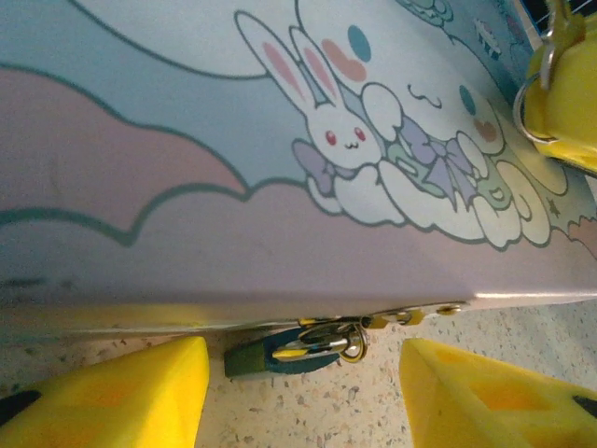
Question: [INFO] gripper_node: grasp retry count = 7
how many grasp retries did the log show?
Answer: The log shows 7 grasp retries.

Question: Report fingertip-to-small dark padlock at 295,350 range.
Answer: Estimated at 7 mm.

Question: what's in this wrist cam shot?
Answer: A pastel box with cartoon characters on it sits on a speckled surface, with a padlock hanging from its metal latch and yellow gripper fingers in the foreground.

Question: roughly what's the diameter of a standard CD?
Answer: A standard CD is about 12 cm across.

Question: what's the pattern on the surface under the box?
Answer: small speckles

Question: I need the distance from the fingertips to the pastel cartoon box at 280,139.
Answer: Close to 65 mm.

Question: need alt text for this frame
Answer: Yellow gripper fingers near a padlock on a pastel cartoon box.

